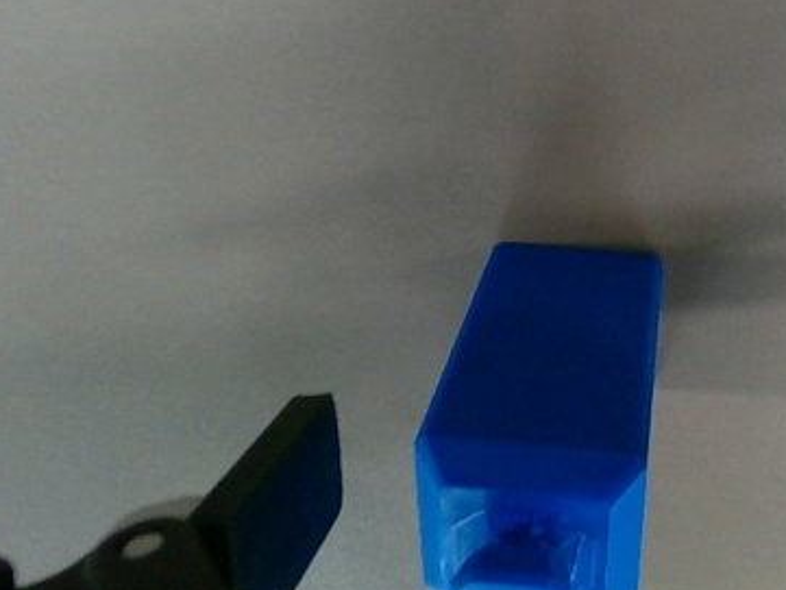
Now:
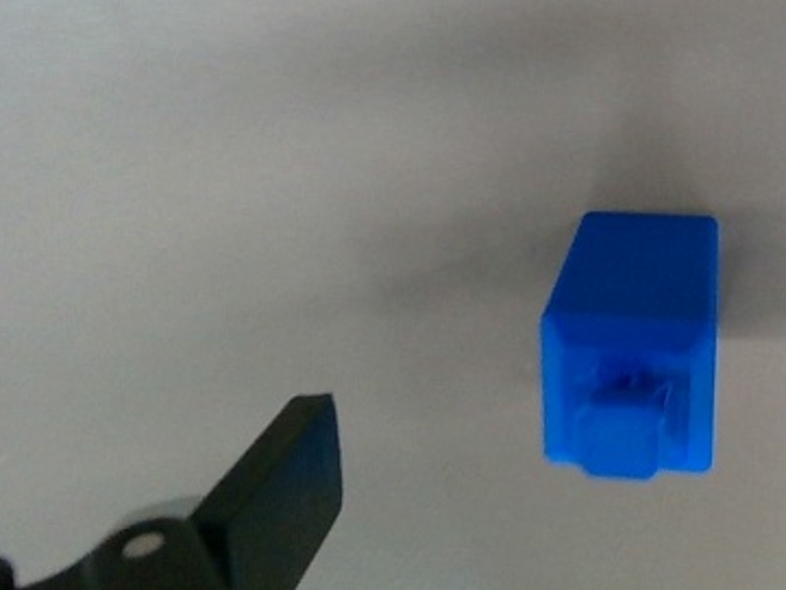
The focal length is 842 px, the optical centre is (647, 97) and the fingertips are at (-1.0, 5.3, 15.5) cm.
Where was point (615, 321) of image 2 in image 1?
[513, 452]
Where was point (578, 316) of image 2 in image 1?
[464, 444]
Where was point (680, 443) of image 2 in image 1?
out of view
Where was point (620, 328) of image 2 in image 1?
[520, 464]
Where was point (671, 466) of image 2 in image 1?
out of view
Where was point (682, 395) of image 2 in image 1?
[597, 545]
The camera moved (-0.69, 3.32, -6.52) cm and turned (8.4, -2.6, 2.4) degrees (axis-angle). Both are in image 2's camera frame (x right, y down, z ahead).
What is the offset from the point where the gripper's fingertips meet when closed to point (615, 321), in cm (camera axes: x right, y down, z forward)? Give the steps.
In image 1: (513, 452)
Lens distortion: small
Corrected for the turn = (513, 452) rotated by (-8.4, 2.6, -2.4) degrees = (562, 610)
Disparity in y = 610 − 321 = 289 px
Pixels from centre = 610 − 97 = 513 px
Depth = (focal length × move down − pixels from centre × move ahead) ÷ disparity = (842 × 3.32 − 513 × (-6.52)) ÷ 289 = (2795.44 − (-3344.76)) ÷ 289 = 6140.2 ÷ 289 = 21.2 cm
Right of the camera = (x − centre x) × depth ÷ focal length = (615 − 647) × 21.2 ÷ 842 = -0.8 cm
Down from the camera = (y − centre y) × depth ÷ focal length = (321 − 97) × 21.2 ÷ 842 = 5.6 cm
Offset = (right, down, depth) − fingertips = (-0.8, 5.6, 21.2) − (-1.0, 5.3, 15.5) = (0.2, 0.3, 5.7) cm
If I closed now, would that point be between the fingertips? no
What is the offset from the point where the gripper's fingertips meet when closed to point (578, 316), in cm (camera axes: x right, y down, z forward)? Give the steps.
In image 1: (464, 444)
Lens distortion: small
Corrected for the turn = (464, 444) rotated by (-8.4, 2.6, -2.4) degrees = (510, 602)
Disparity in y = 602 − 316 = 286 px
Pixels from centre = 602 − 97 = 505 px
Depth = (focal length × move down − pixels from centre × move ahead) ÷ disparity = (842 × 3.32 − 505 × (-6.52)) ÷ 286 = (2795.44 − (-3292.6)) ÷ 286 = 6088.04 ÷ 286 = 21.3 cm
Right of the camera = (x − centre x) × depth ÷ focal length = (578 − 647) × 21.3 ÷ 842 = -1.7 cm
Down from the camera = (y − centre y) × depth ÷ focal length = (316 − 97) × 21.3 ÷ 842 = 5.5 cm
Offset = (right, down, depth) − fingertips = (-1.7, 5.5, 21.3) − (-1.0, 5.3, 15.5) = (-0.7, 0.2, 5.8) cm
If I closed now, would that point be between the fingertips? no
